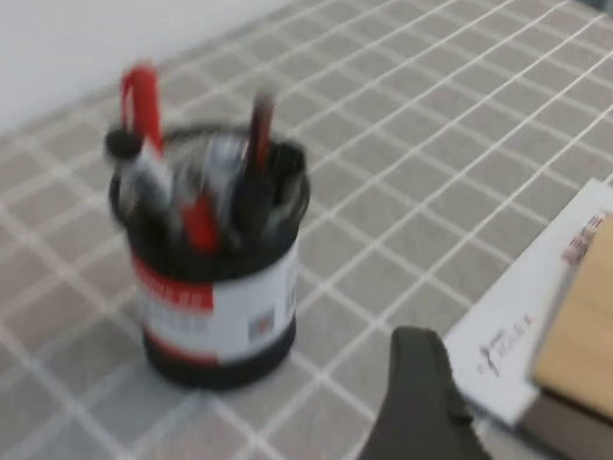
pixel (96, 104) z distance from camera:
537 mm.
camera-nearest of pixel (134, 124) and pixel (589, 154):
Pixel (134, 124).
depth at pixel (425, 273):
423 mm.
